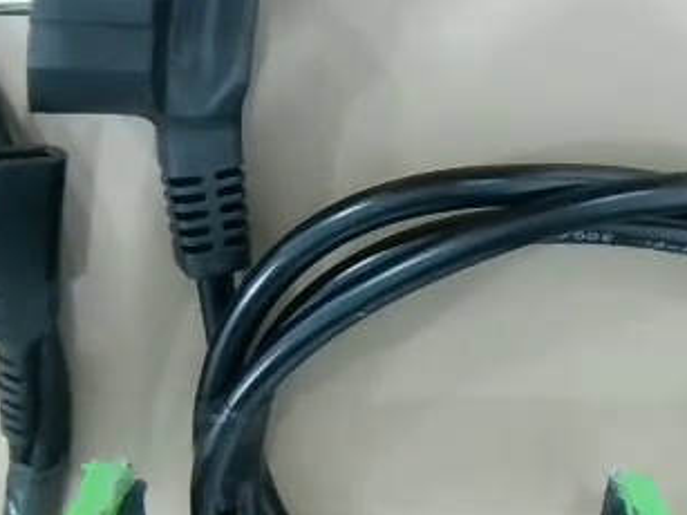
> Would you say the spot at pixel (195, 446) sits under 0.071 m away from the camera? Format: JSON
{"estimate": false}
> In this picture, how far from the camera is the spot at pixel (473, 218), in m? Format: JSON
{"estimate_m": 0.127}
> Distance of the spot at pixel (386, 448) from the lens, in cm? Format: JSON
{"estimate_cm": 15.7}
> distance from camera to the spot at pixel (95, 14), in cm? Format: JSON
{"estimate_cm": 11.2}
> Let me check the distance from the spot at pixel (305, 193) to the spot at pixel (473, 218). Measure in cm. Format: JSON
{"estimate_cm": 3.3}
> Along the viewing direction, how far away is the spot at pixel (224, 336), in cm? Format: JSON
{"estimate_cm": 14.0}
